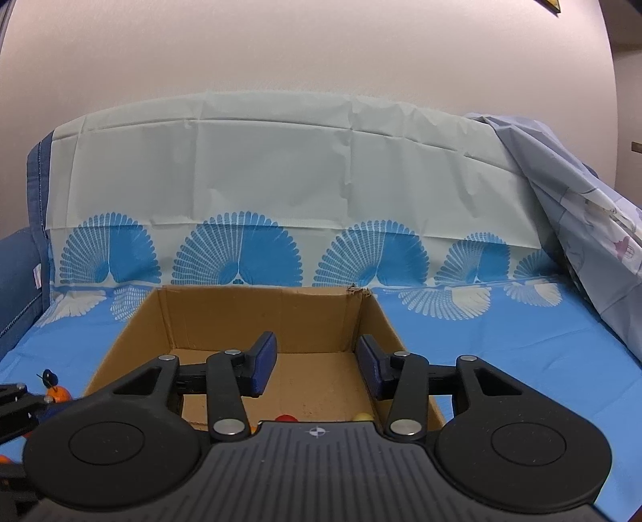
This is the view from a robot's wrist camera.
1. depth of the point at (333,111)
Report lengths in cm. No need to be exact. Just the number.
58
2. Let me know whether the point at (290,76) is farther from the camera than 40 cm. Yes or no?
yes
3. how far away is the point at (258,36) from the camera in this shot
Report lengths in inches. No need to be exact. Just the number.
23
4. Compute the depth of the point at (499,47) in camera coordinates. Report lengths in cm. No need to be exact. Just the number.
69
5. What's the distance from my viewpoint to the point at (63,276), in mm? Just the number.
501
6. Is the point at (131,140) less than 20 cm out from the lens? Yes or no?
no
